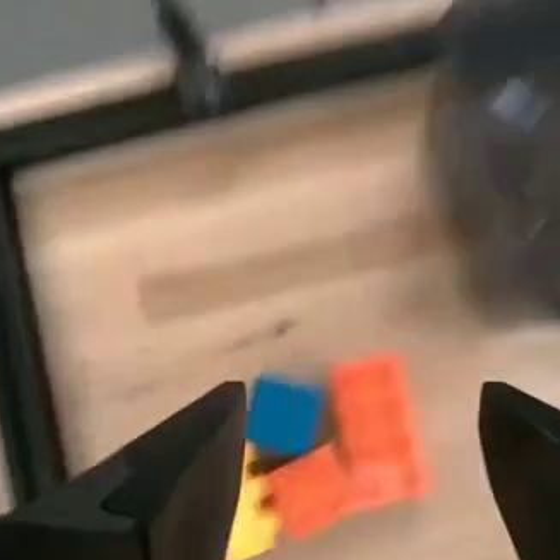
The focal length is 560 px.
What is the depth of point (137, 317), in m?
0.27
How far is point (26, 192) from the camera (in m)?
0.27
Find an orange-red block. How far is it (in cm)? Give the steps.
Position in the image: (370, 393)
Opposite edges: (361, 359), (393, 500)
Apparent size = √((393 − 361)² + (500 − 359)²) = 145 px
True size ≈ 6.2 cm
Distance from the camera = focal length × true size / apparent size = 560 × 6.2 / 145 = 23.9 cm
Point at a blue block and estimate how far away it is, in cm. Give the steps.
Position in the image: (286, 405)
Opposite edges: (279, 454), (291, 382)
Apparent size = √((291 − 279)² + (454 − 382)²) = 73 px
True size ≈ 3.1 cm
Distance from the camera = focal length × true size / apparent size = 560 × 3.1 / 73 = 23.8 cm
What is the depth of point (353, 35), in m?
0.27
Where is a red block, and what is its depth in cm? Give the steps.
Position in the image: (309, 482)
Opposite edges: (275, 511), (346, 475)
Apparent size = √((346 − 275)² + (511 − 475)²) = 80 px
True size ≈ 3.3 cm
Distance from the camera = focal length × true size / apparent size = 560 × 3.3 / 80 = 23.1 cm
